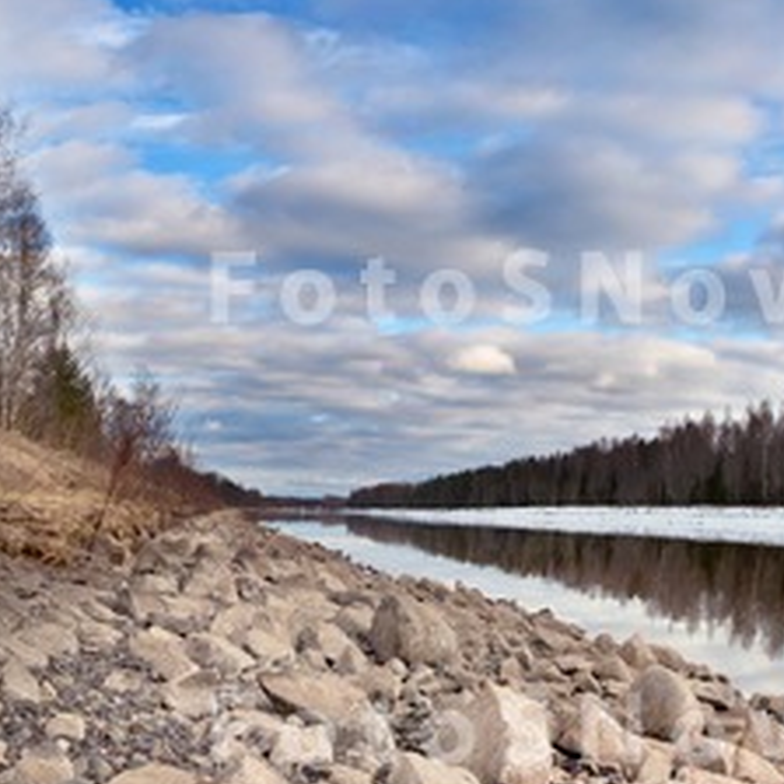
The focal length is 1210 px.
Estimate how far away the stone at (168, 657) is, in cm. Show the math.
Endpoints: (140, 629), (188, 678)
Physical size: about 35.2 cm
Size in pixels = sqrt((188 - 140)^2 + (678 - 629)^2) = 69 px
Depth = focal length * physical size / size in pixels = 1210 * 35.2 / 69 = 617.3 cm
